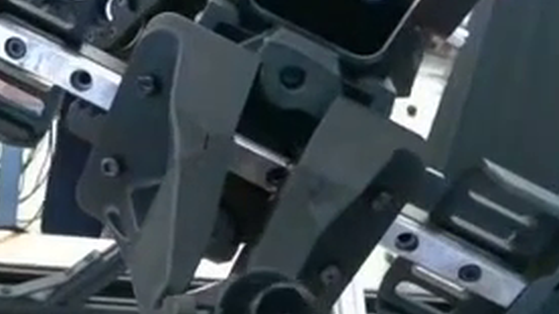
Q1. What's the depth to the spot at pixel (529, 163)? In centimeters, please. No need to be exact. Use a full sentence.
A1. In camera coordinates, the spot at pixel (529, 163) has a depth of 267 cm.

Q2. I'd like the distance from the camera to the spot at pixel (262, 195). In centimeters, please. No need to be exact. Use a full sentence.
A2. The distance from the camera to the spot at pixel (262, 195) is 19 cm.

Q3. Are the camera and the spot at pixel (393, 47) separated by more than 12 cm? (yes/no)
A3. yes

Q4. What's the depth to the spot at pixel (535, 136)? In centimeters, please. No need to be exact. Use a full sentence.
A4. The spot at pixel (535, 136) sits 266 cm from the camera.

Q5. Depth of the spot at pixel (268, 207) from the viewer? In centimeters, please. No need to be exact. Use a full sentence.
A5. The estimated depth of the spot at pixel (268, 207) from the camera is 18 cm.

